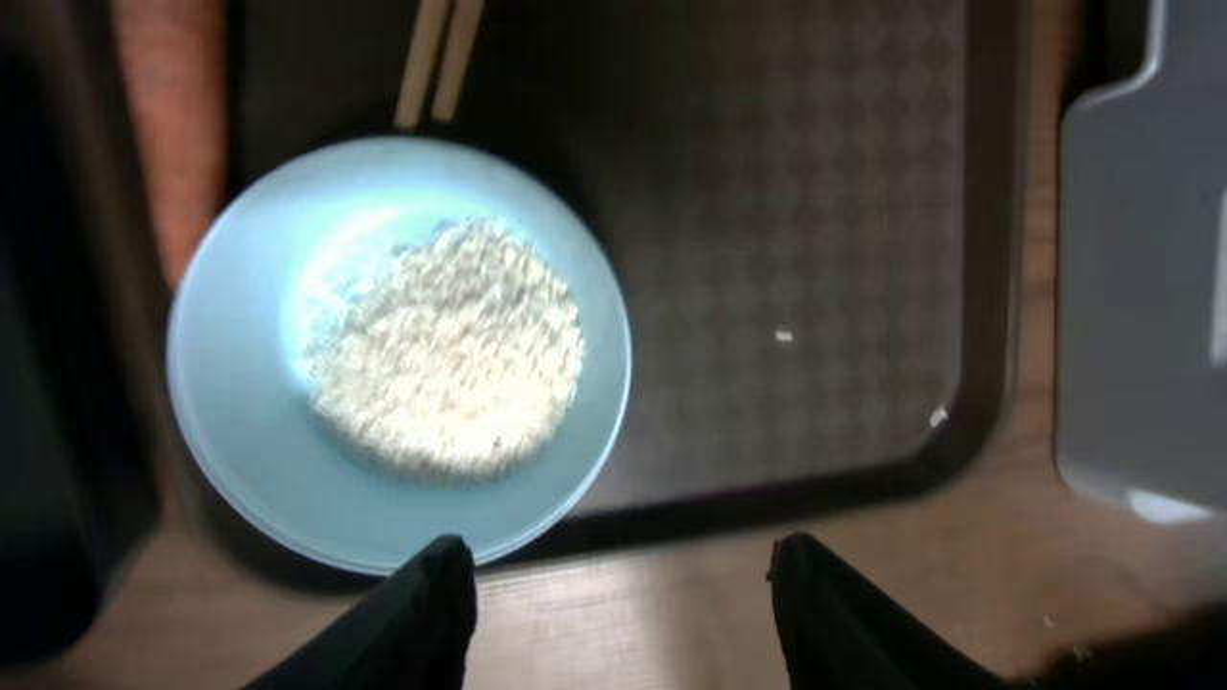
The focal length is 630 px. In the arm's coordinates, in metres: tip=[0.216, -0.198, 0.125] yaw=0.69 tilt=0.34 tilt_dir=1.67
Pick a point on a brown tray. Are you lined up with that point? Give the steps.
Brown tray: pixel (773, 140)
Spot straight below the gripper: (549, 390)
Offset right in the picture: about 0.081 m
Offset up in the picture: about 0.084 m
Picture right, in the arm's axes = (cos(yaw), sin(yaw)) = (cos(0.69), sin(0.69)) = (0.771, 0.637)
Picture up, in the arm's axes = (-sin(yaw), cos(yaw)) = (-0.637, 0.771)
Move = offset right * picture right + offset up * picture up = 0.081 * (0.771, 0.637) + 0.084 * (-0.637, 0.771) = (0.009, 0.116) m
Target = tip + move = (0.216, -0.198) + (0.009, 0.116) = (0.225, -0.082) m
Distance to move = sqrt(0.009^2 + 0.116^2) = 0.116 m
Lined up (within 0.02 m)? 0.116 >= 0.02, so no
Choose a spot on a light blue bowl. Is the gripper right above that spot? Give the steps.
Light blue bowl: pixel (359, 200)
Spot straight below the gripper: (549, 390)
Offset right in the picture: about -0.056 m
Offset up in the picture: about 0.059 m
Picture right, in the arm's axes = (cos(yaw), sin(yaw)) = (cos(0.69), sin(0.69)) = (0.771, 0.637)
Picture up, in the arm's axes = (-sin(yaw), cos(yaw)) = (-0.637, 0.771)
Move = offset right * picture right + offset up * picture up = -0.056 * (0.771, 0.637) + 0.059 * (-0.637, 0.771) = (-0.081, 0.010) m
Target = tip + move = (0.216, -0.198) + (-0.081, 0.010) = (0.135, -0.188) m
Distance to move = sqrt((-0.081)^2 + 0.010^2) = 0.082 m
Lined up (within 0.02 m)? 0.082 >= 0.02, so no
